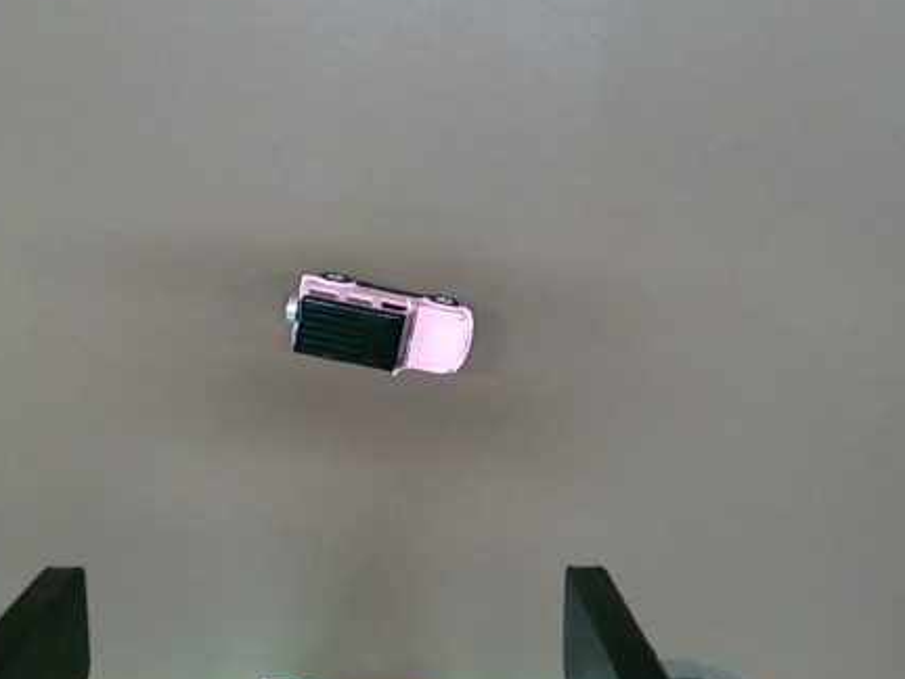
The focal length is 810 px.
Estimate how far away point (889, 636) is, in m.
0.642
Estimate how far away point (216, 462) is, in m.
0.632
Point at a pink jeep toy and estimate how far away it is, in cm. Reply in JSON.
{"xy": [357, 321], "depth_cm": 54.4}
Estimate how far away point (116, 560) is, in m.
0.659
